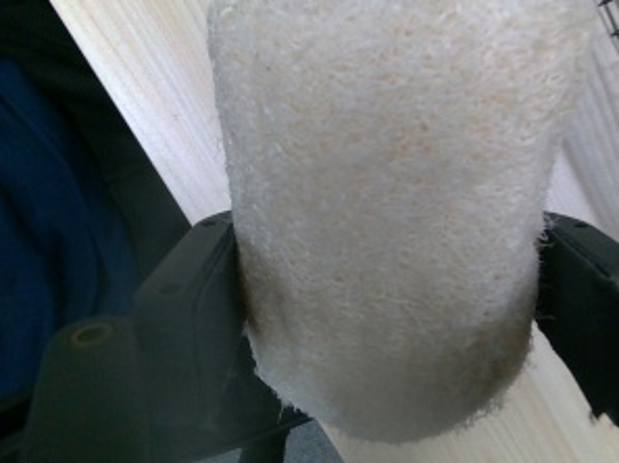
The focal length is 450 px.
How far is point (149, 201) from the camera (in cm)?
28.5
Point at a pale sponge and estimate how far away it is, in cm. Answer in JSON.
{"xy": [394, 88], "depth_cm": 5.8}
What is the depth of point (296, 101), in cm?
6.1
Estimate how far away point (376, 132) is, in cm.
6.0
